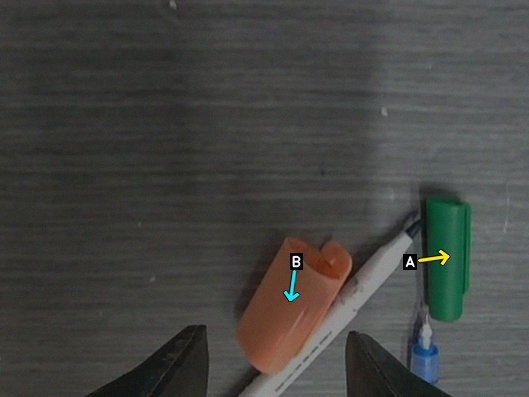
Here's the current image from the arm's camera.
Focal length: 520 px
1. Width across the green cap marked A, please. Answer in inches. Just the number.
0.6
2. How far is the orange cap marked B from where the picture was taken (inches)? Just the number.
6.1
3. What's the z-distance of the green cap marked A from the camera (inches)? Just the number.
6.2
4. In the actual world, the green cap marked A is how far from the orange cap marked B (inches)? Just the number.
2.0
